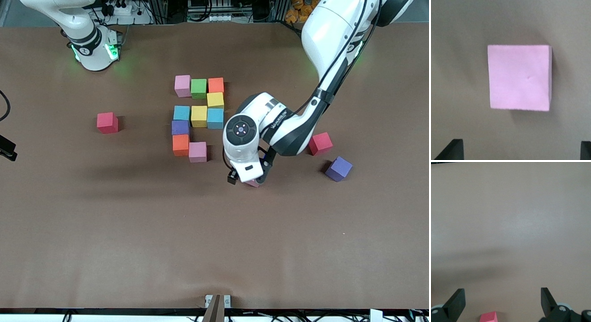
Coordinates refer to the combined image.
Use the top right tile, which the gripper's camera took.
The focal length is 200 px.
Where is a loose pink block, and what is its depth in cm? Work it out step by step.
Position in the image: (519, 78)
Opposite edges: (519, 45), (519, 109)
Span in the image = 109 - 45 = 64 px
True span ≈ 6.2 cm
Depth = focal length · true span / span in the image = 200 · 6.2 / 64 = 19.4 cm
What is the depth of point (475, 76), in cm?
25.9
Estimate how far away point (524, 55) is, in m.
0.187
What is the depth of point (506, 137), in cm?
26.5
